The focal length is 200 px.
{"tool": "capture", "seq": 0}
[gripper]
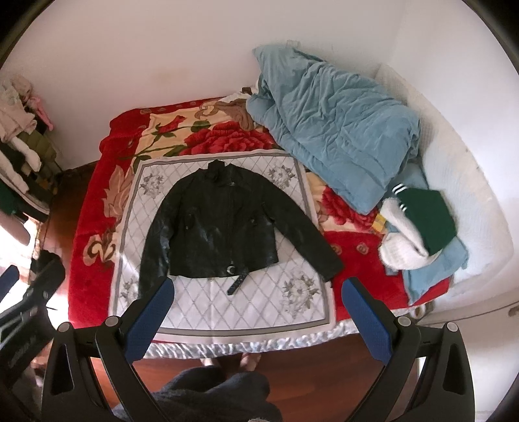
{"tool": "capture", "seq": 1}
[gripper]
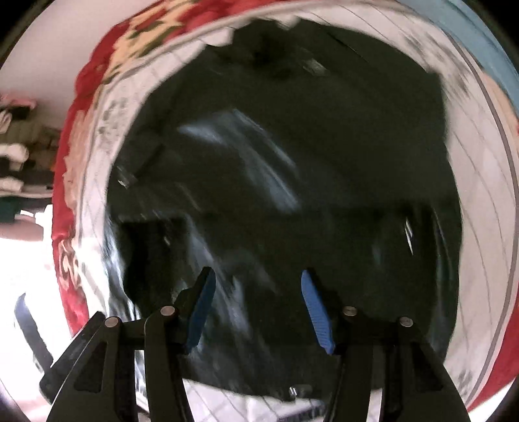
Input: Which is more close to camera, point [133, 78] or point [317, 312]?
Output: Point [317, 312]
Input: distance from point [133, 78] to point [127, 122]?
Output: ~0.076 metres
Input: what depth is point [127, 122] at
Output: ~0.160 metres
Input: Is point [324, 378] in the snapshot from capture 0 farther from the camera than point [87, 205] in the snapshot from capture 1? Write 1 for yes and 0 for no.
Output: 1
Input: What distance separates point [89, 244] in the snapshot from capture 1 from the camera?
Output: ~0.174 metres
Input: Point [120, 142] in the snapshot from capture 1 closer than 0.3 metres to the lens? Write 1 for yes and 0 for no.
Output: 1
